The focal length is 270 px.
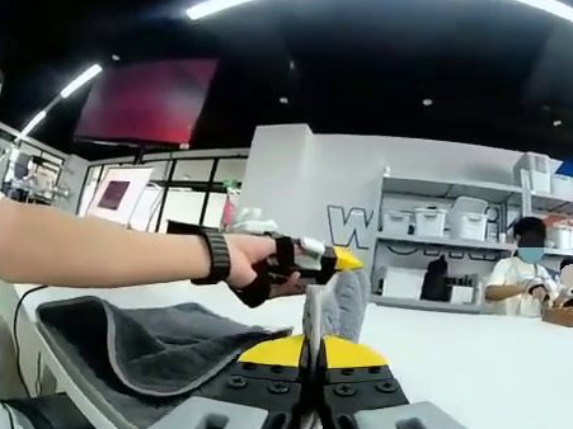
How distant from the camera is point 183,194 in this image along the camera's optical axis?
14.509ft

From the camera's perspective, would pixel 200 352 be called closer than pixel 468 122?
Yes

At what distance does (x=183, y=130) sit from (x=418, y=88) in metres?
2.393

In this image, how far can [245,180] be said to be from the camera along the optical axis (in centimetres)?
328.3

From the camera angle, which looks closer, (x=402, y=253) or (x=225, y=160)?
(x=402, y=253)

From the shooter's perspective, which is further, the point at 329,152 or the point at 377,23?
the point at 329,152

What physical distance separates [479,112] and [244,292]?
3.020m

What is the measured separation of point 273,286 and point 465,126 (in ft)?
10.173

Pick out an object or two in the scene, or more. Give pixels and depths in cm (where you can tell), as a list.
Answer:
- white table (521, 386)
- dark grey towel (145, 344): 22.6 cm

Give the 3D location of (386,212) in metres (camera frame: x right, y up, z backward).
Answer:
(0.942, 0.018, -2.409)

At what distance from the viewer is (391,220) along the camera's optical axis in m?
2.378

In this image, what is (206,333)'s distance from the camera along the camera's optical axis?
0.370 metres

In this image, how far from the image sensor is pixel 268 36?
6.865ft

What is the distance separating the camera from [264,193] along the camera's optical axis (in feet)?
10.339

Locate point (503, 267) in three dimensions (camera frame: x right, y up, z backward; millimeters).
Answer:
(1269, -315, -1180)

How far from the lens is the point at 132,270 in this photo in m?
0.230

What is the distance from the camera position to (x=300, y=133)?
3195mm

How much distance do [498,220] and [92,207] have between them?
344.4cm
